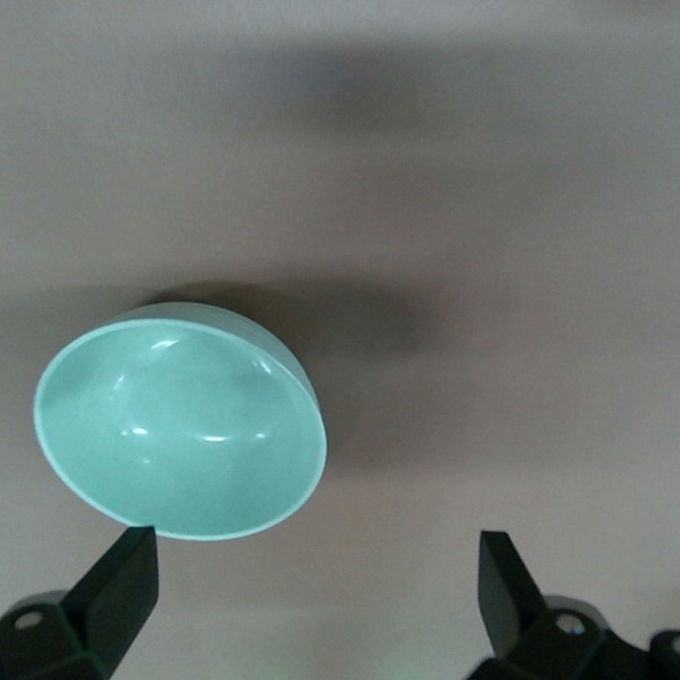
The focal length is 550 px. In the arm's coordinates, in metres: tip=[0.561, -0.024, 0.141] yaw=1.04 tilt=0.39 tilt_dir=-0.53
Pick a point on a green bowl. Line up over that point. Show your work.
Green bowl: pixel (177, 417)
Going straight down, the gripper lands at: (335, 321)
Gap right in the picture ≈ -0.091 m
Gap up in the picture ≈ -0.055 m
Picture right, in the arm's axes = (cos(yaw), sin(yaw)) = (cos(1.04), sin(1.04)) = (0.506, 0.862)
Picture up, in the arm's axes = (-sin(yaw), cos(yaw)) = (-0.862, 0.506)
Move = gap right × picture right + gap up × picture up = -0.091 × (0.506, 0.862) + (-0.055) × (-0.862, 0.506) = (0.001, -0.106) m
Goal = tip + move = (0.561, -0.024) + (0.001, -0.106) = (0.562, -0.130) m
Distance to move = √(0.001² + (-0.106)²) = 0.106 m
Already lined up (within 0.02 m)? 0.106 ≥ 0.02, so no
